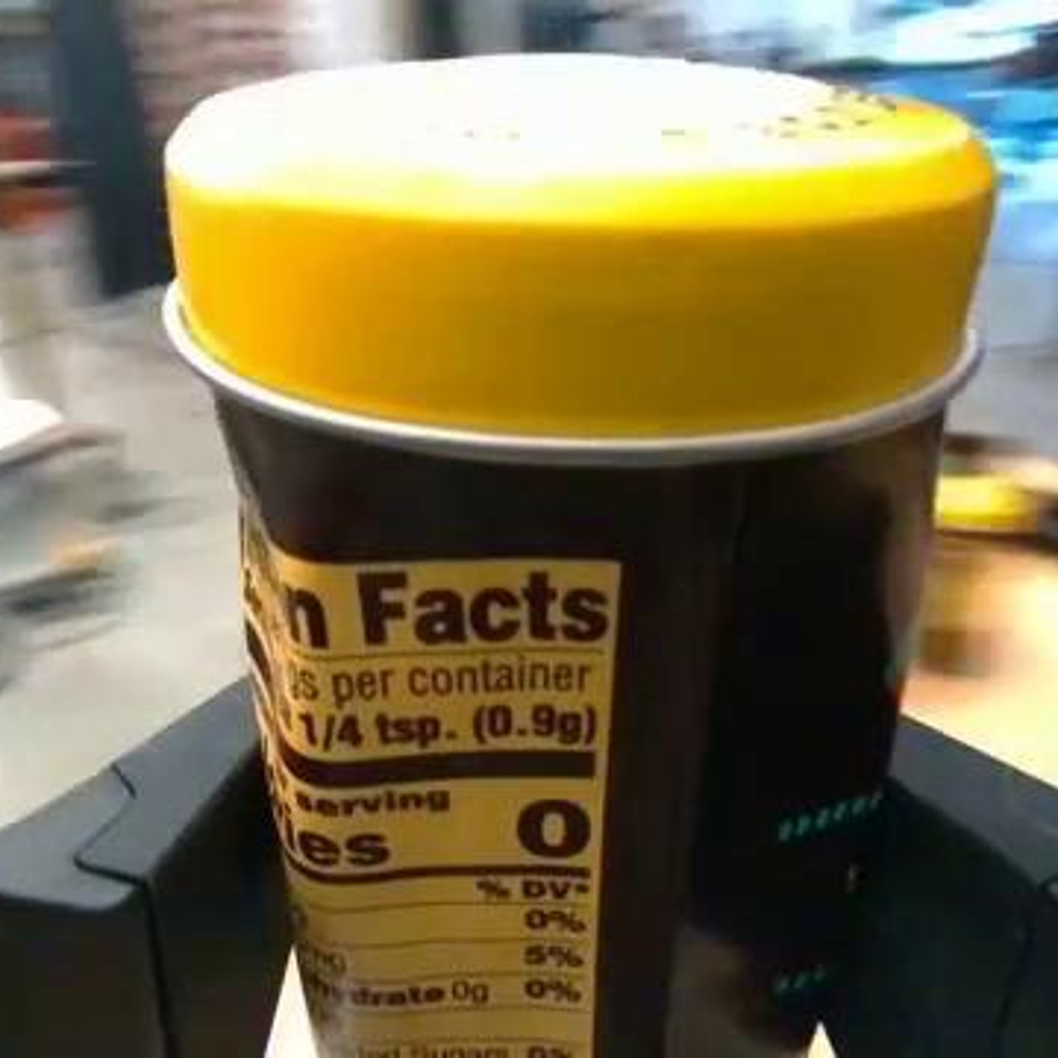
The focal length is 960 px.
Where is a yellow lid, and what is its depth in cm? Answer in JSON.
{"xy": [574, 204], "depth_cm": 4.9}
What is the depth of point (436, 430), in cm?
5.4
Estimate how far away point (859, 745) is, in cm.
6.8
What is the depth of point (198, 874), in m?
0.067
